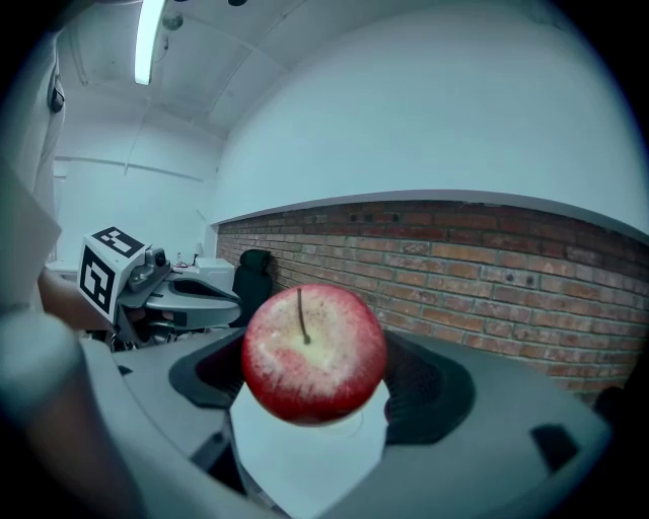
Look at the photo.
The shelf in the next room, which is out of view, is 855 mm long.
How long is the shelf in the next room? 855 mm
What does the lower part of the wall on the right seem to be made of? It seems to be made of bricks.
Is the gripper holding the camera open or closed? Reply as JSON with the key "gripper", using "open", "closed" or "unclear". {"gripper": "unclear"}
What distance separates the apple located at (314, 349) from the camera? It's 60 mm away.
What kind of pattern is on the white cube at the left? Black and white square marker patterns
